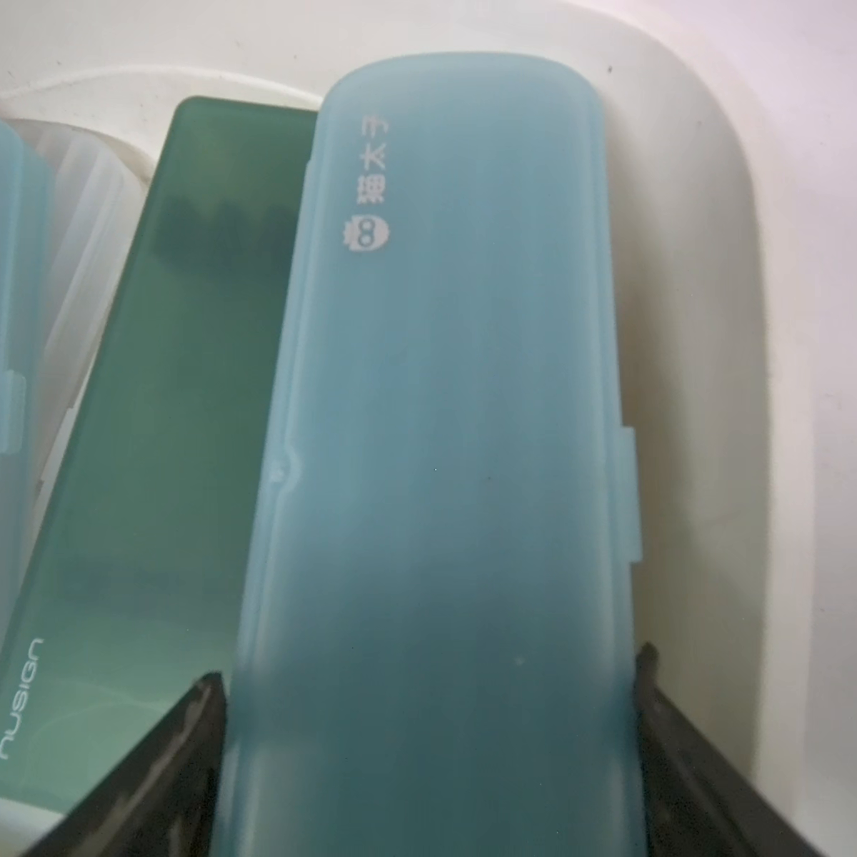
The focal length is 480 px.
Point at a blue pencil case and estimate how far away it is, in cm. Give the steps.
Location: (510, 555)
Edges: (264, 455), (635, 455)
Apparent size = 635 - 264 = 371 px
Actual size ≈ 7.7 cm
Distance = focal length · actual size / apparent size = 480 · 7.7 / 371 = 10.0 cm
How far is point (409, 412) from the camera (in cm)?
10.3
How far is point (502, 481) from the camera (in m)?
0.098
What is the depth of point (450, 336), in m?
0.108
